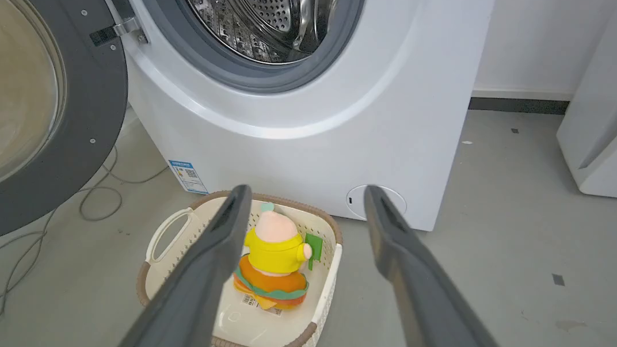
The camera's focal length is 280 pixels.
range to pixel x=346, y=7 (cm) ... 34.9
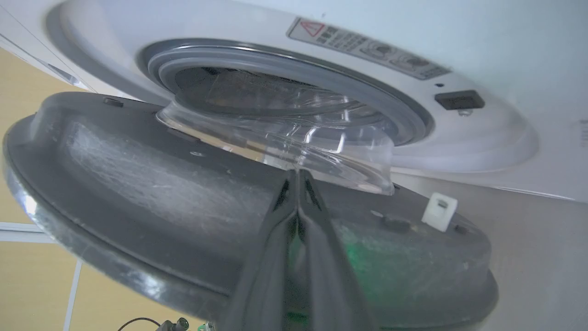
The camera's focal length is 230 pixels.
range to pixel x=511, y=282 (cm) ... 42.5
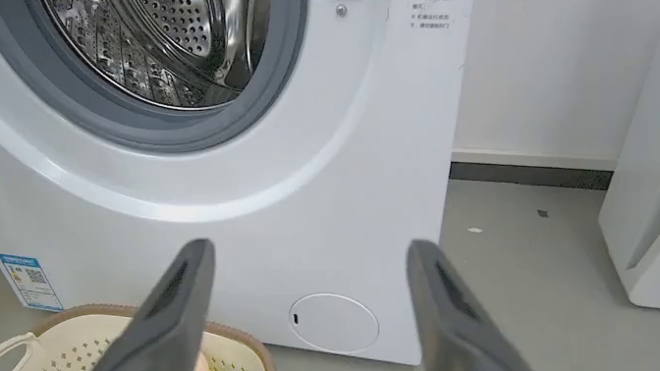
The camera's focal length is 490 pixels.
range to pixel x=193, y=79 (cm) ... 85.5
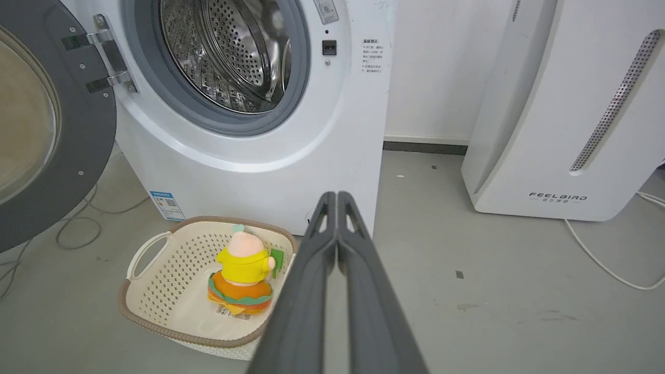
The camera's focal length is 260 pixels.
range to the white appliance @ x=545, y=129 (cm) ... 54.7
